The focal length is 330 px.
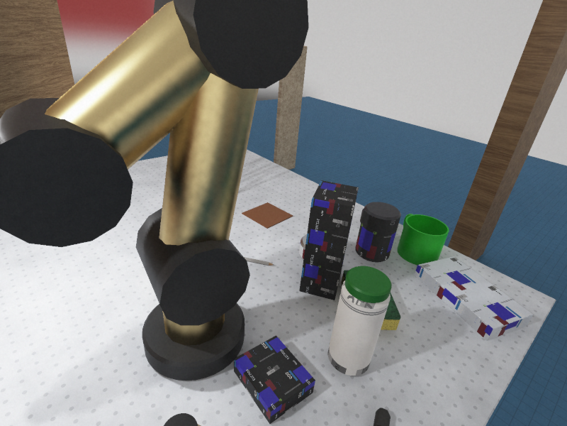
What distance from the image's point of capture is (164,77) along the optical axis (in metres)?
0.29

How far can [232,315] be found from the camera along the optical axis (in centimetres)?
50.3

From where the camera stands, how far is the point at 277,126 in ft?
9.08

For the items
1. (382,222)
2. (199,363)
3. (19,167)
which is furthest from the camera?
(382,222)

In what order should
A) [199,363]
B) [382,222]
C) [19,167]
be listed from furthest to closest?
[382,222]
[199,363]
[19,167]

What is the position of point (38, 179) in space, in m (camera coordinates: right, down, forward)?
(-0.199, -0.027, 0.271)

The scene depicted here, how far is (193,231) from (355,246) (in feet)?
1.54

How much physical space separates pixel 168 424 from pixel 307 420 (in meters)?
0.19

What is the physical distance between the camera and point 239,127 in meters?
0.34

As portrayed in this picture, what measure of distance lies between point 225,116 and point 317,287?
37.1 centimetres

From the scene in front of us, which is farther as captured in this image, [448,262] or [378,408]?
[448,262]

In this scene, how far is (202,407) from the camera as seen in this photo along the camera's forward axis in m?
0.41

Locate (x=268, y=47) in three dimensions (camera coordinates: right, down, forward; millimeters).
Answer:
(-13, -148, 300)

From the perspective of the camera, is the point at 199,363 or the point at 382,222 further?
the point at 382,222

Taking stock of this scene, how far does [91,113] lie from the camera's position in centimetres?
28.6

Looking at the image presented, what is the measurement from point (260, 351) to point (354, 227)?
450mm

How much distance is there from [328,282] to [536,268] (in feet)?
6.65

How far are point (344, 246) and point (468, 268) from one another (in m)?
0.31

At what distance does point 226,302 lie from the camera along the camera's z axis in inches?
16.46

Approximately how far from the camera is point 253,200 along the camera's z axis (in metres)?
0.91

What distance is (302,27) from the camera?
30.9 centimetres

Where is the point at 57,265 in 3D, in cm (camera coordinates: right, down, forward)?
(-41.9, 9.7, 62.1)

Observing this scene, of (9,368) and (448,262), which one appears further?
(448,262)
